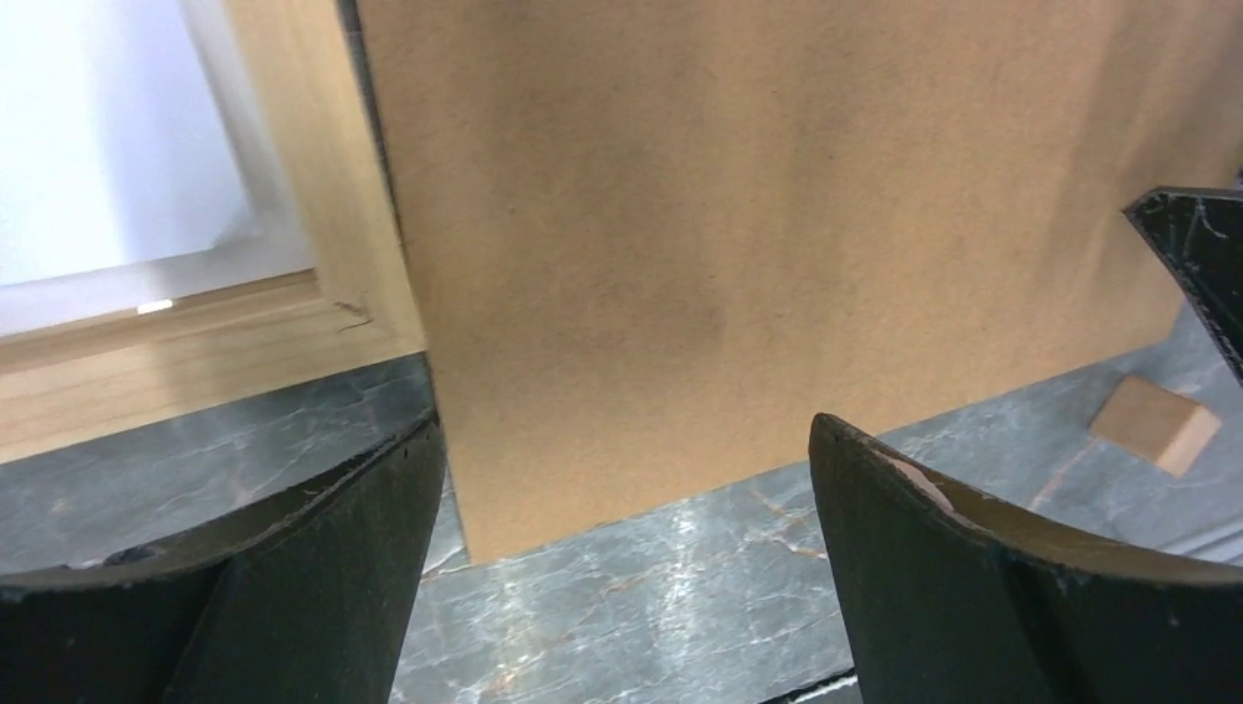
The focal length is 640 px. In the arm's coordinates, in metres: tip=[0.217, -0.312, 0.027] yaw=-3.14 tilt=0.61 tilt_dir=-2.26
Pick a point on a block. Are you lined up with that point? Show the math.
Block: pixel (1149, 418)
Spot straight below the gripper: (593, 398)
Gap right in the picture ≈ 0.246 m
Gap up in the picture ≈ -0.057 m
Picture right, in the arm's axes = (cos(yaw), sin(yaw)) = (cos(-3.14), sin(-3.14)) = (-1.000, -0.002)
Picture up, in the arm's axes = (-sin(yaw), cos(yaw)) = (0.002, -1.000)
Move = gap right · picture right + gap up · picture up = 0.246 · (-1.000, -0.002) + (-0.057) · (0.002, -1.000) = (-0.246, 0.057) m
New position = tip + move = (0.217, -0.312) + (-0.246, 0.057) = (-0.029, -0.255) m
Distance to move = √((-0.246)² + 0.057²) = 0.253 m
Lined up (within 0.02 m)? 0.253 ≥ 0.02, so no
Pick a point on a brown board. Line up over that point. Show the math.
Brown board: pixel (757, 206)
Spot straight below the gripper: (593, 398)
Gap right in the picture ≈ 0.044 m
Gap up in the picture ≈ 0.046 m
Picture right, in the arm's axes = (cos(yaw), sin(yaw)) = (cos(-3.14), sin(-3.14)) = (-1.000, -0.002)
Picture up, in the arm's axes = (-sin(yaw), cos(yaw)) = (0.002, -1.000)
Move = gap right · picture right + gap up · picture up = 0.044 · (-1.000, -0.002) + 0.046 · (0.002, -1.000) = (-0.044, -0.046) m
New position = tip + move = (0.217, -0.312) + (-0.044, -0.046) = (0.173, -0.358) m
Distance to move = √((-0.044)² + (-0.046)²) = 0.064 m
Lined up before the move (within 0.02 m)? 0.064 ≥ 0.02, so no
